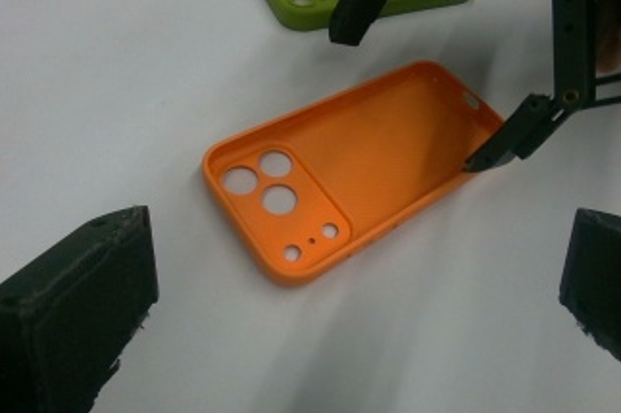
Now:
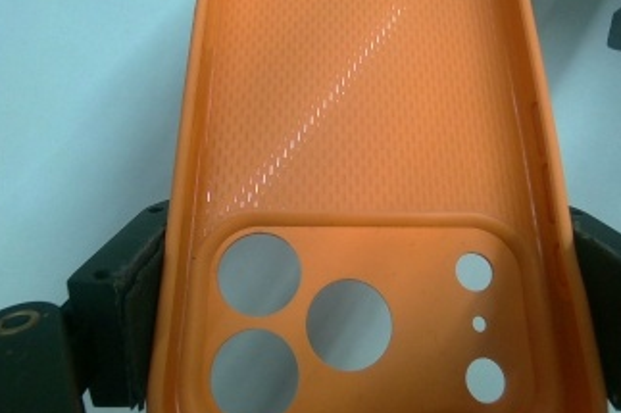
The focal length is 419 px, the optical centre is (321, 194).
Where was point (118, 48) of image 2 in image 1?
[90, 90]
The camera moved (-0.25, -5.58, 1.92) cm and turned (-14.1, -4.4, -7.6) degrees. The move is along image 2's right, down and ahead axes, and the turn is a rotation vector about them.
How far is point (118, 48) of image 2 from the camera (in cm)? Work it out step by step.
Match in image 1: (90, 90)
Lens distortion: small
Without the rotation = (90, 90) rotated by (14.1, 4.4, 7.6) degrees = (132, -53)
Parallax in y = -53 - 48 = -101 px
Pixels from centre = -53 - 194 = -247 px
Depth = (focal length * move down - pixels from centre * move ahead) / parallax = (419 * (-5.58) - (-247) * 1.92) / (-101) = (-2338.02 - (-474.24)) / (-101) = -1863.78 / (-101) = 18.5 cm
